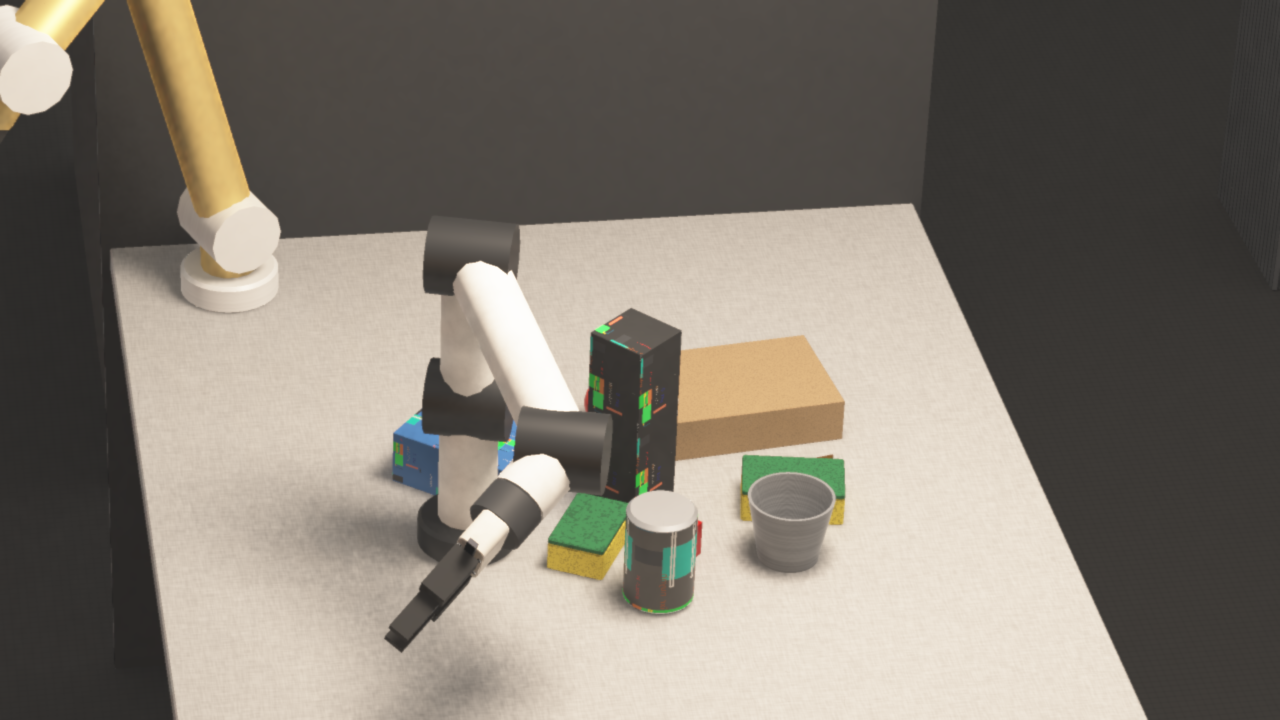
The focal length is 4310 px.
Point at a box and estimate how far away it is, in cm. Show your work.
Position in the image: (755, 398)
Edge pixels: (678, 405), (835, 386)
Size in pixels = √((835 − 678)² + (405 − 386)²) = 158 px
Real size ≈ 17.9 cm
Depth = focal length × real size ÷ size in pixels = 4310 × 17.9 ÷ 158 = 488.3 cm
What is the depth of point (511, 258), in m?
4.335
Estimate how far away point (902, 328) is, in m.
4.947
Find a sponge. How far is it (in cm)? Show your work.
Position in the image: (588, 536)
Edge pixels: (554, 528), (623, 543)
Size in pixels = √((623 − 554)² + (543 − 528)²) = 71 px
Real size ≈ 7.5 cm
Depth = focal length × real size ÷ size in pixels = 4310 × 7.5 ÷ 71 = 455.3 cm
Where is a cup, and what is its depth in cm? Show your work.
Position in the image: (790, 519)
Edge pixels: (792, 472), (792, 572)
Size in pixels = 572 − 472 = 100 px
Real size ≈ 10.9 cm
Depth = focal length × real size ÷ size in pixels = 4310 × 10.9 ÷ 100 = 469.8 cm
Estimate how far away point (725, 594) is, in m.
4.483
